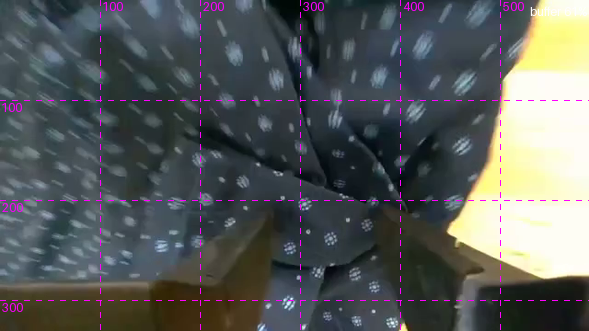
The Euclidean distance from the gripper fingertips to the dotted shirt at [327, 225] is 0.3 cm.
